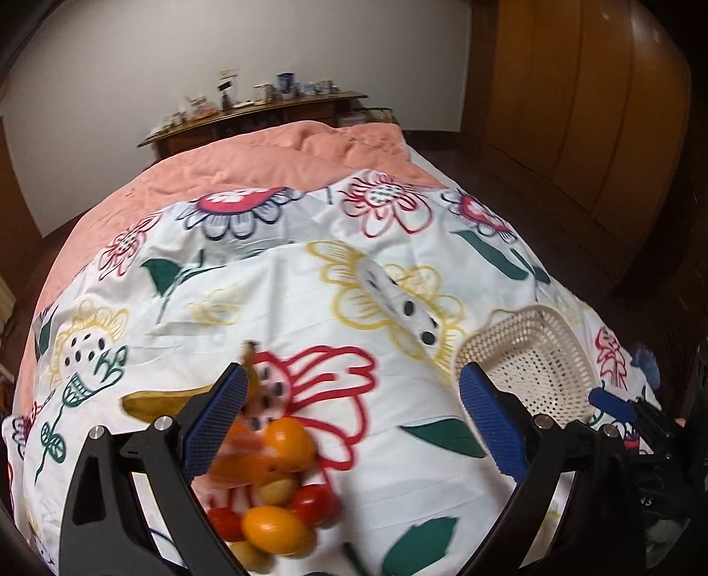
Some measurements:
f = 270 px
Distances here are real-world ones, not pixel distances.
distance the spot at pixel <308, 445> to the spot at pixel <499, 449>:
14 cm
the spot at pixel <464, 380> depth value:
11 cm
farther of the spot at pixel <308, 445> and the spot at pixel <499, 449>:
The spot at pixel <308, 445>
